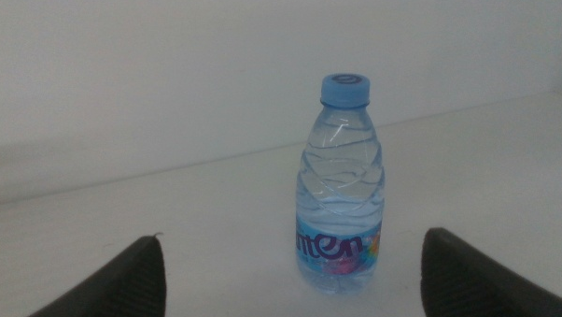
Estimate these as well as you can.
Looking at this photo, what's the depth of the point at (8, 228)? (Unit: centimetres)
roughly 40.7 centimetres
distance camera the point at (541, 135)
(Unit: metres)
roughly 0.556 metres
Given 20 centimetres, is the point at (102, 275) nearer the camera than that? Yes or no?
yes
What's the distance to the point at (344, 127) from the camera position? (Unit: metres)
roughly 0.274 metres
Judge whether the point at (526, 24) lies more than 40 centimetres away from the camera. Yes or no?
yes
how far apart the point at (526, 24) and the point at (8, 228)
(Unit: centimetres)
roughly 70.3 centimetres
